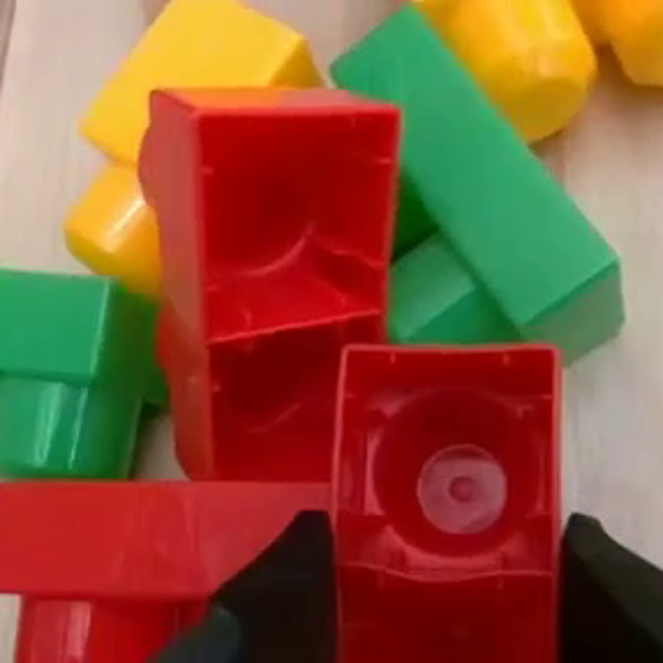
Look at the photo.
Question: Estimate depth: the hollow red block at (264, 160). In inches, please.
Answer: approximately 4 in

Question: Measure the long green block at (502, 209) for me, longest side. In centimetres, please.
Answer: approximately 7 cm

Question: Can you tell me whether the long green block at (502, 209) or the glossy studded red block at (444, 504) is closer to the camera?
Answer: the glossy studded red block

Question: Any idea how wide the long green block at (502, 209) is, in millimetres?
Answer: approximately 21 mm

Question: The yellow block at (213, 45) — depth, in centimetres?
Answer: approximately 14 cm

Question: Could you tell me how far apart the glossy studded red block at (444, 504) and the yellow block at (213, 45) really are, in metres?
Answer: approximately 0.10 m

